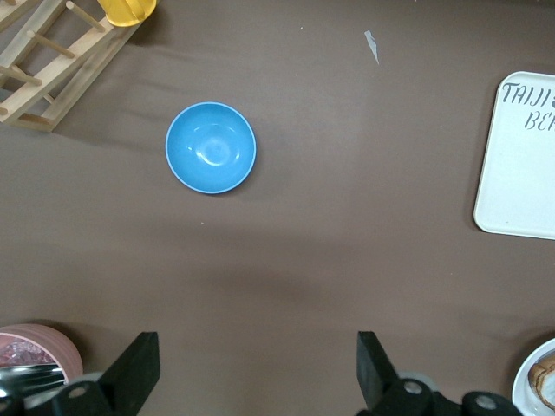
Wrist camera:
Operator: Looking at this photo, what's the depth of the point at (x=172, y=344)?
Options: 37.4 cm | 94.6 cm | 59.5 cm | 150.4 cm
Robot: 59.5 cm
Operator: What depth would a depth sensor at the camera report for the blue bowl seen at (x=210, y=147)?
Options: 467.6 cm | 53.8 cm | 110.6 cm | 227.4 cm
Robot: 53.8 cm
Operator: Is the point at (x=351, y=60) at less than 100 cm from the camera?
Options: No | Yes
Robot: Yes
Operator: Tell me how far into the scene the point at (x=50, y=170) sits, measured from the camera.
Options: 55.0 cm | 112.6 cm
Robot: 55.0 cm
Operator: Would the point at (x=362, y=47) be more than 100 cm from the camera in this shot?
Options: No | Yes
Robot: No
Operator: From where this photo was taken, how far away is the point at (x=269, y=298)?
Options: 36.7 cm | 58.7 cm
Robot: 58.7 cm
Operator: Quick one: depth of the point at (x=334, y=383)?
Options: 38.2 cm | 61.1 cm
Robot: 61.1 cm
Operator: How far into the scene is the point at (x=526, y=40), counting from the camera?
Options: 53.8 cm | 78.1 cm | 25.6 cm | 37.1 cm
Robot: 53.8 cm
